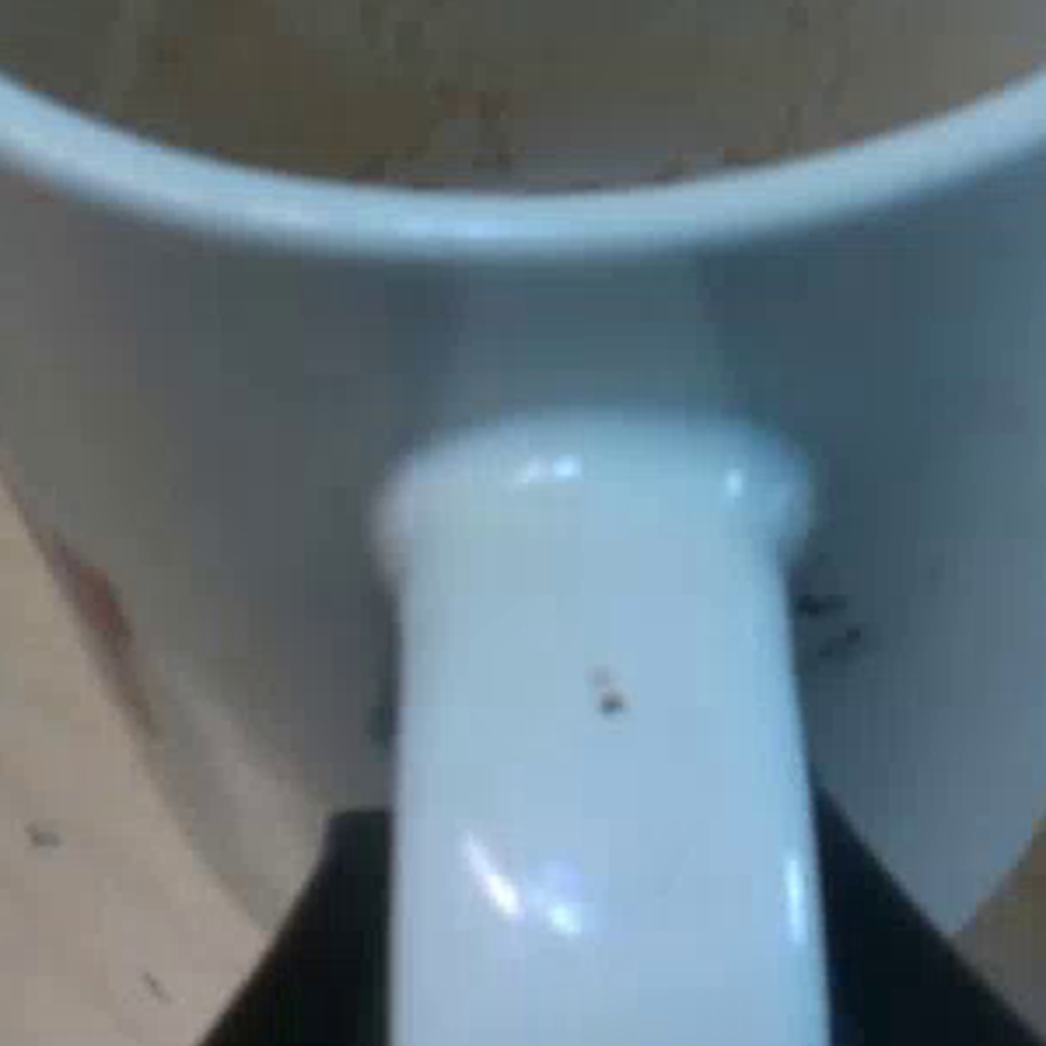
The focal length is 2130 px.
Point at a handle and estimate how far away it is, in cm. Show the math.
Location: (610, 1040)
Edge pixels: (397, 846), (809, 836)
Size in the image = sqrt((809 - 397)^2 + (846 - 836)^2) = 412 px
True size: about 1.6 cm
Distance from the camera = focal length * true size / size in the image = 2130 * 1.6 / 412 = 8.3 cm
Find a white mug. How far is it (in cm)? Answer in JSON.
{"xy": [547, 523], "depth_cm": 9.1}
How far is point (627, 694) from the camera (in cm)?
8.6
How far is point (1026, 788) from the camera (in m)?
0.149
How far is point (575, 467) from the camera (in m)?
0.093
